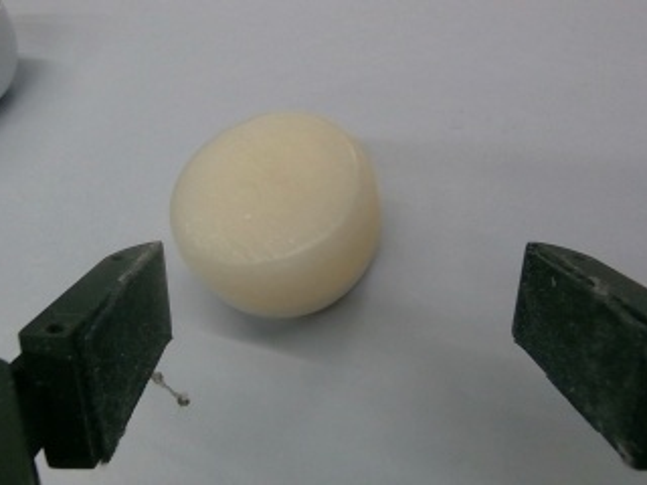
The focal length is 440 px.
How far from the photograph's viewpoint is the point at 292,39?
21.5 cm

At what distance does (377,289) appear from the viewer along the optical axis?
0.469 ft

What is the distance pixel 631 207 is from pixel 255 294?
11.9cm

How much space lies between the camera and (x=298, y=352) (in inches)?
5.43

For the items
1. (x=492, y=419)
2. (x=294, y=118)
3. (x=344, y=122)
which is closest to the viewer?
(x=492, y=419)

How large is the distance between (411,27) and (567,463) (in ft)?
0.585

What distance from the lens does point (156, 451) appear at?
131 mm

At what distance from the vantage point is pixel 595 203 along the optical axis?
0.143m

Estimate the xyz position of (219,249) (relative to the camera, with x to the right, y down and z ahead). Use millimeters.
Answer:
(-30, 2, 124)

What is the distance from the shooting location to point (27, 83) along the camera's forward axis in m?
0.249

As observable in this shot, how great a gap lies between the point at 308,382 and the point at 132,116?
0.160m

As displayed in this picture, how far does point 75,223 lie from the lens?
185mm

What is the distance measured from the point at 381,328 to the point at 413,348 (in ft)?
0.037

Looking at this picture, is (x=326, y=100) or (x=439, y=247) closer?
(x=439, y=247)

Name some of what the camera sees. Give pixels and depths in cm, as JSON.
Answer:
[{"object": "soap", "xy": [278, 213], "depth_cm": 12.5}]

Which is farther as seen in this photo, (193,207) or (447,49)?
(447,49)

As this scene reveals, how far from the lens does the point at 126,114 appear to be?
0.215 meters

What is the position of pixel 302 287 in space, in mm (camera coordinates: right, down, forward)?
(-6, 13, 122)
